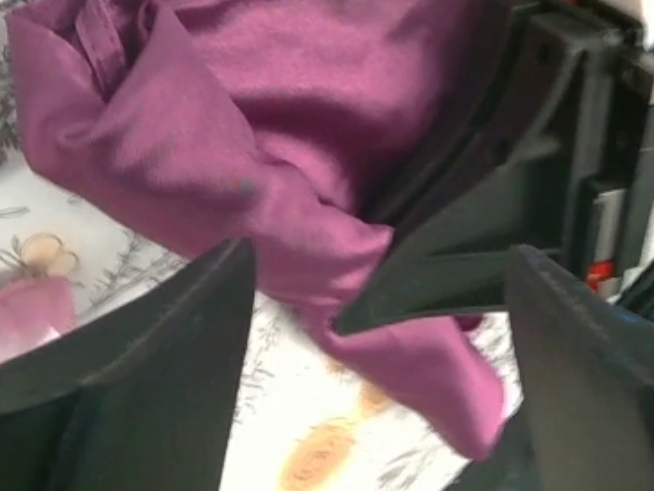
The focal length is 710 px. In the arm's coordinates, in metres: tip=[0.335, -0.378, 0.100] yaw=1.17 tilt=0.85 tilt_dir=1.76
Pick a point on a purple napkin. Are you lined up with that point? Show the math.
Purple napkin: pixel (189, 138)
Where the gripper would land if it went straight down: (253, 186)
Offset right in the picture ~ -0.015 m
Offset up in the picture ~ 0.017 m
Picture right, in the arm's axes = (cos(yaw), sin(yaw)) = (cos(1.17), sin(1.17)) = (0.390, 0.921)
Picture up, in the arm's axes = (-sin(yaw), cos(yaw)) = (-0.921, 0.390)
Move = offset right * picture right + offset up * picture up = -0.015 * (0.390, 0.921) + 0.017 * (-0.921, 0.390) = (-0.022, -0.007) m
Goal = tip + move = (0.335, -0.378) + (-0.022, -0.007) = (0.313, -0.385) m
Length of the move = sqrt((-0.022)**2 + (-0.007)**2) = 0.023 m
Lined up (within 0.02 m)? 0.023 >= 0.02, so no
